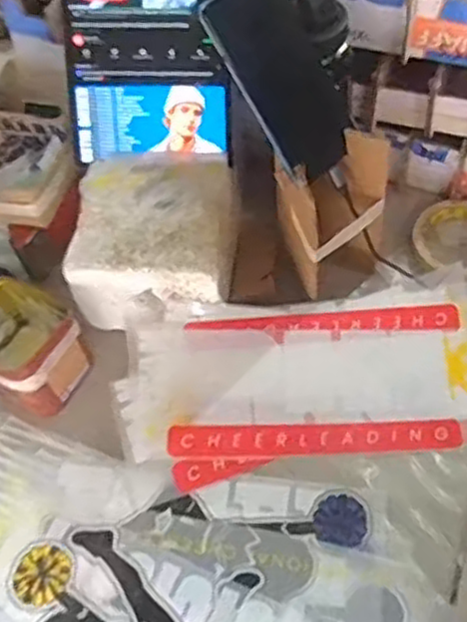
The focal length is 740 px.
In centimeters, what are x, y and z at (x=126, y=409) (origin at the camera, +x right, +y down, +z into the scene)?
(-9.7, 8.9, 69.7)

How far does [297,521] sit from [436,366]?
194 millimetres

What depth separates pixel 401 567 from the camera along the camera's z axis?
621 mm

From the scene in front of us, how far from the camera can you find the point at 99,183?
28.20 inches

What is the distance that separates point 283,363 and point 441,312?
165 millimetres

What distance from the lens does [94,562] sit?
2.174ft

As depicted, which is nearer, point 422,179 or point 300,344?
point 300,344

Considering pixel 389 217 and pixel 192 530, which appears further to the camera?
pixel 389 217

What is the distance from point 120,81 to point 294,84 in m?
0.21

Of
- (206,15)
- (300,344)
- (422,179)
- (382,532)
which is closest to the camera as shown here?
(206,15)

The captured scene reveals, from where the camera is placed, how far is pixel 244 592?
632 millimetres

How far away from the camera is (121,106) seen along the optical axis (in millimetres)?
733

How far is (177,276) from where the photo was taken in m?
0.67

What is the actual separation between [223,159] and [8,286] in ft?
0.78

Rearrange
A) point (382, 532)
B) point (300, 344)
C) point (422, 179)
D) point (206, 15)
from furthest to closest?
point (422, 179), point (300, 344), point (382, 532), point (206, 15)

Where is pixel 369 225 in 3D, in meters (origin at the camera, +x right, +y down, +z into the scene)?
(0.129, -0.081, 0.693)

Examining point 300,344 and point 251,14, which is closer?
point 251,14

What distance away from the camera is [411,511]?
2.115 feet

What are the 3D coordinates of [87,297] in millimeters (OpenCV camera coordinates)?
(-139, -14, 726)

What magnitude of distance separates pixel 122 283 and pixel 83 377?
0.12 metres

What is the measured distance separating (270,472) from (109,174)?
31.9cm

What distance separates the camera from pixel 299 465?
68.1cm

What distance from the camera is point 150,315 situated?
2.298 feet
